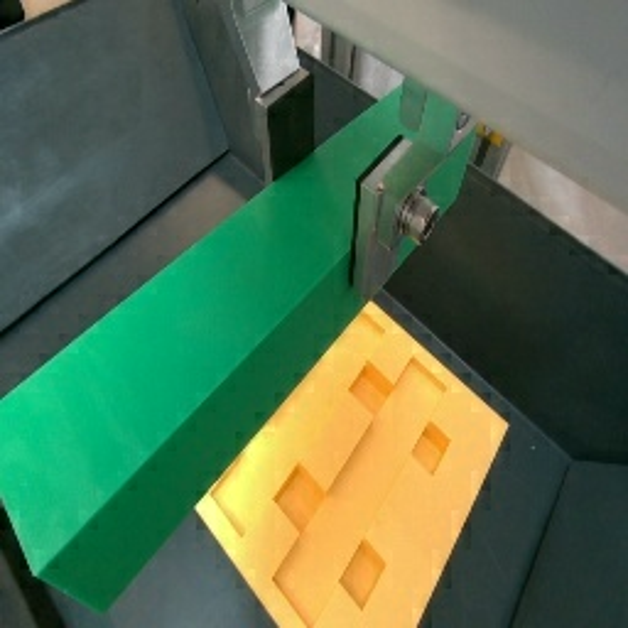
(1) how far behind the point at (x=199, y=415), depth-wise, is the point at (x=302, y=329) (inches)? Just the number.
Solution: 0.9
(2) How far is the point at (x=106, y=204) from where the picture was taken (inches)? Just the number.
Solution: 19.3
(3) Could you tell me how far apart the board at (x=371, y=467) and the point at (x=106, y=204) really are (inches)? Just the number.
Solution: 16.0
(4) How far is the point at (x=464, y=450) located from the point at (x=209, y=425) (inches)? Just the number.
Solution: 11.8
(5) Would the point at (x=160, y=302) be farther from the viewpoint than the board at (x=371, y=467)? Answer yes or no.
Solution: no
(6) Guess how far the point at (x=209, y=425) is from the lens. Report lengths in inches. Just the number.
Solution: 4.1
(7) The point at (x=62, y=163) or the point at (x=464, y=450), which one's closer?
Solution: point at (x=464, y=450)
